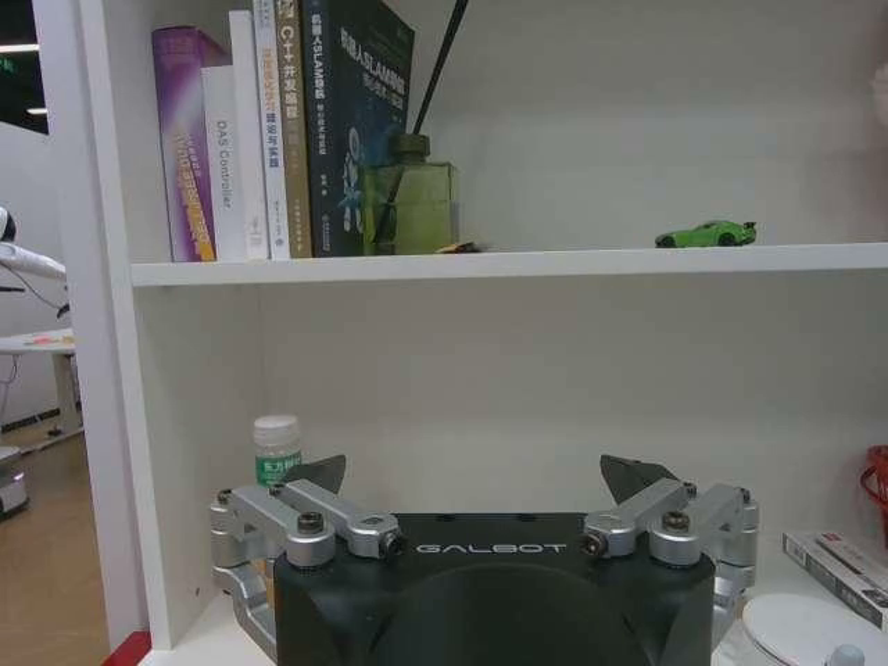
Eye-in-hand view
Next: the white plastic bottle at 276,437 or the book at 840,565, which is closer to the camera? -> The white plastic bottle
